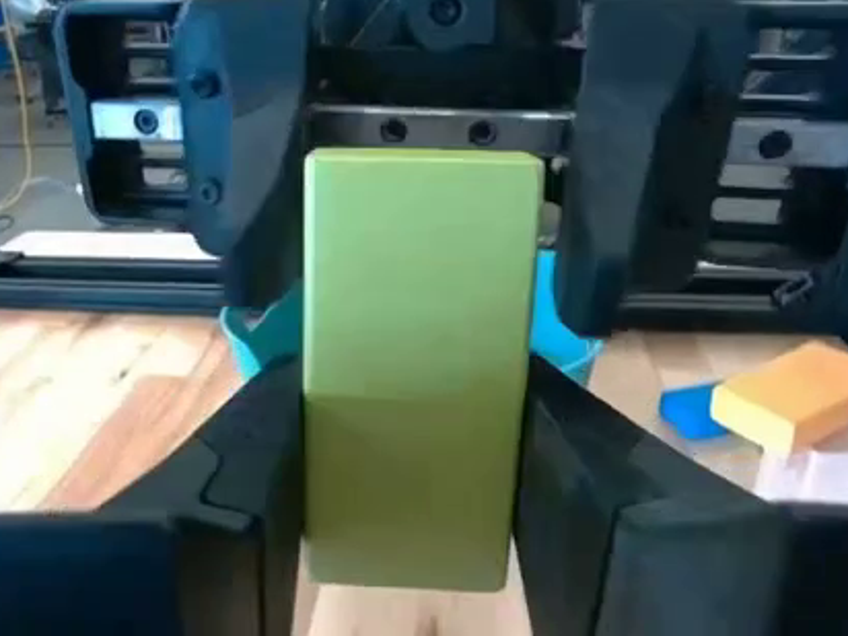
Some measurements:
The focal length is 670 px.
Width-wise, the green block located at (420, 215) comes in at 2.9 cm.
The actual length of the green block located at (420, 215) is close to 5.9 cm.
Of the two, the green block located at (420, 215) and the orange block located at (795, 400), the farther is the orange block.
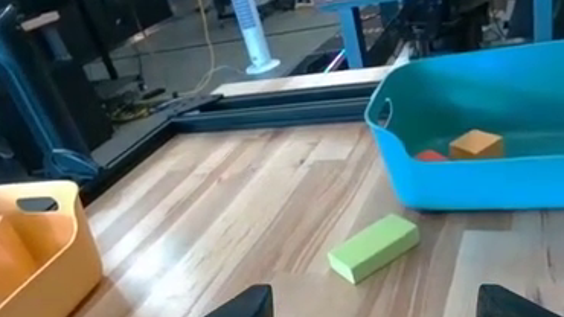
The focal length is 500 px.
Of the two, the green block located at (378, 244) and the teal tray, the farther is the teal tray.
